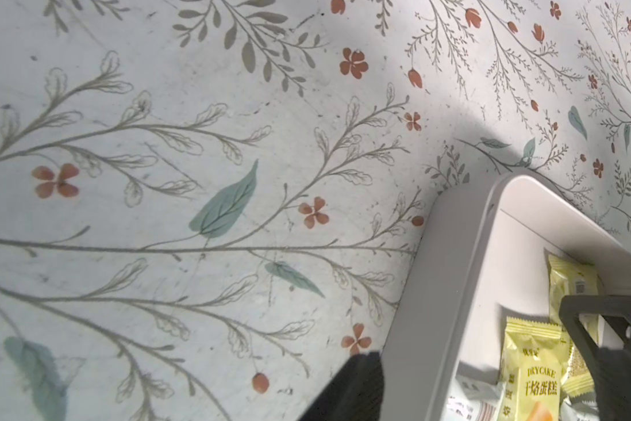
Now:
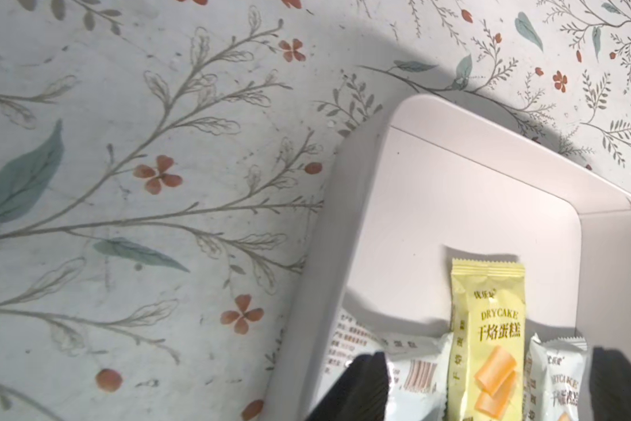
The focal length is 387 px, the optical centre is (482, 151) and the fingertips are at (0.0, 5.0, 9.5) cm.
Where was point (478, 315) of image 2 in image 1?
[525, 371]
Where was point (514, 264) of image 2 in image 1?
[551, 326]
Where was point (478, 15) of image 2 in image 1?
[542, 106]
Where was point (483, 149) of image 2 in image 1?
[551, 223]
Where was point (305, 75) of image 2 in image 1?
[419, 142]
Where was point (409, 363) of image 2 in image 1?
[479, 403]
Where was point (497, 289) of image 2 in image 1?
[540, 348]
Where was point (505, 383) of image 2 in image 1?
out of view
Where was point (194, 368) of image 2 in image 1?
[318, 383]
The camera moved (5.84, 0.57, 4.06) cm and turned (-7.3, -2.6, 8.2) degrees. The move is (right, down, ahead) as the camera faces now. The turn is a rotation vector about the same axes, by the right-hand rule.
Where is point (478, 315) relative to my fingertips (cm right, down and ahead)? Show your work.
Same point in image 1: (525, 371)
Lens distortion: small
With the camera's turn undone = (525, 371) rotated by (7.3, 2.6, -8.2) degrees = (566, 302)
Disparity in x = 566 - 478 = 88 px
Pixels from centre = 566 - 482 = 84 px
Depth = (focal length · move right - pixels from centre · move ahead) / disparity = (387 · 5.84 - 84 · 4.06) / 88 = (2260.08 - 341.04) / 88 = 1919.04 / 88 = 21.8 cm
Right of the camera ≈ -0.2 cm
Down from the camera ≈ 8.6 cm
Offset = (right, down, depth) - fingertips = (-0.2, 8.6, 21.8) - (0.0, 5.0, 9.5) = (-0.2, 3.6, 12.3) cm
Between the fingers? no
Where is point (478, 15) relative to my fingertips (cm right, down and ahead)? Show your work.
Same point in image 1: (542, 106)
Lens distortion: small
With the camera's turn undone = (542, 106) rotated by (7.3, 2.6, -8.2) degrees = (551, 45)
Disparity in x = 551 - 478 = 73 px
Pixels from centre = 551 - 482 = 69 px
Depth = (focal length · move right - pixels from centre · move ahead) / disparity = (387 · 5.84 - 69 · 4.06) / 73 = (2260.08 - 280.14) / 73 = 1979.94 / 73 = 27.1 cm
Right of the camera ≈ -0.3 cm
Down from the camera ≈ -8.9 cm
Offset = (right, down, depth) - fingertips = (-0.3, -8.9, 27.1) - (0.0, 5.0, 9.5) = (-0.3, -13.9, 17.6) cm
Between the fingers? no
